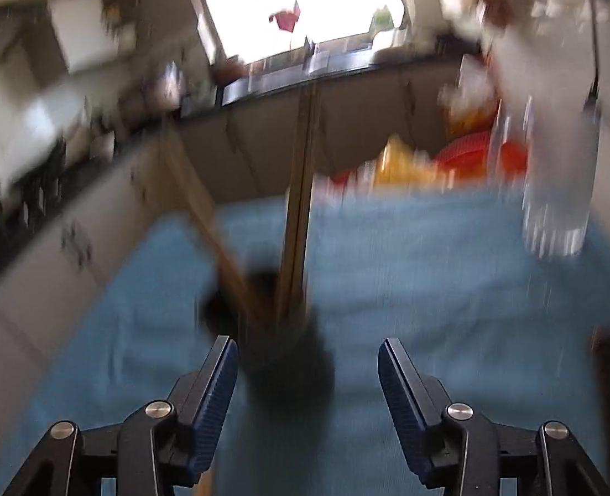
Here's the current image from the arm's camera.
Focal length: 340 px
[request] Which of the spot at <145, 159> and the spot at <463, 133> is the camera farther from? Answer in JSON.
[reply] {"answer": "spot at <145, 159>"}
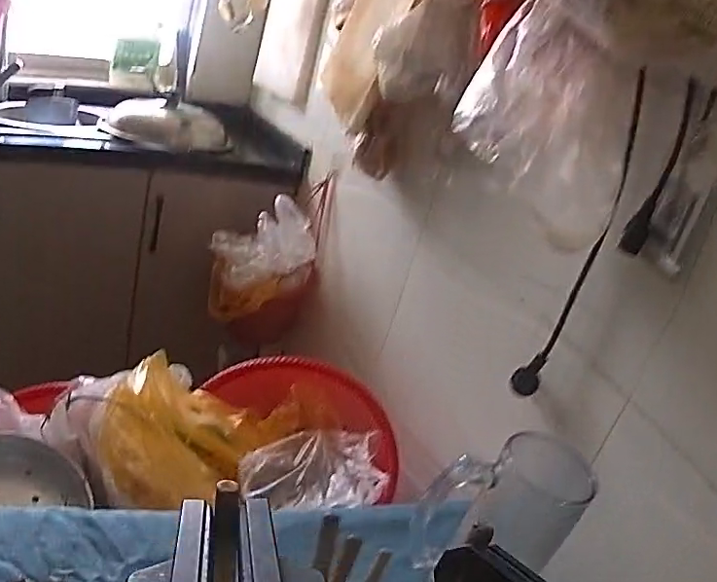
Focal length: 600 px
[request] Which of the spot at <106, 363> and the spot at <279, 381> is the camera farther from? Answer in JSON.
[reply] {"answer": "spot at <106, 363>"}
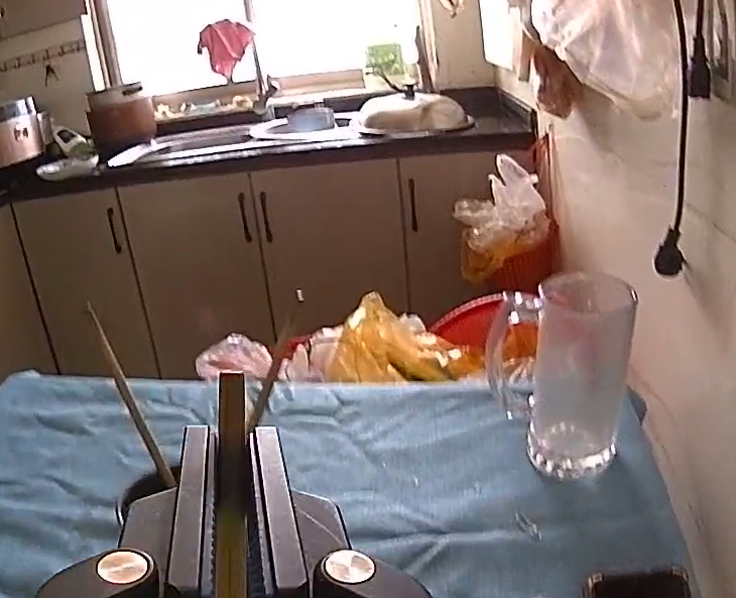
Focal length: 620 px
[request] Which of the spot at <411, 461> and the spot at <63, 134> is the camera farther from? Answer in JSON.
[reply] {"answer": "spot at <63, 134>"}
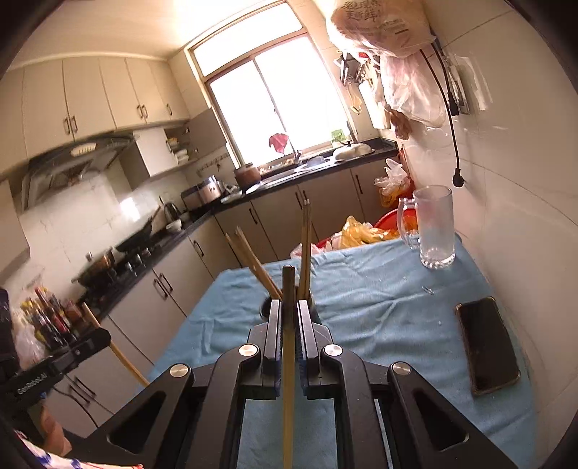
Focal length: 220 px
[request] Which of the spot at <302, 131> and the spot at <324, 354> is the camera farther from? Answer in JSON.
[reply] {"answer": "spot at <302, 131>"}
